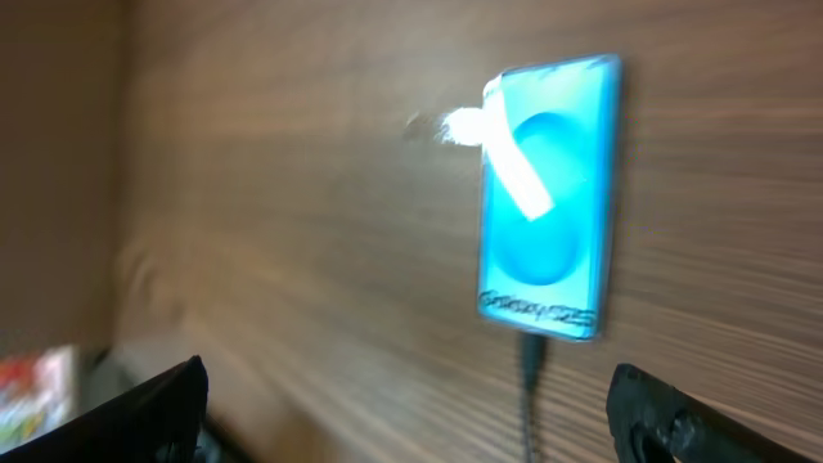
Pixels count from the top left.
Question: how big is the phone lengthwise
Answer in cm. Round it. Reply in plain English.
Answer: 15 cm end to end.

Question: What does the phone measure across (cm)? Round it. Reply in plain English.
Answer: That'd be about 7 cm.

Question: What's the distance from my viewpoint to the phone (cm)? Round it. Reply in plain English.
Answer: I'd say 22 cm.

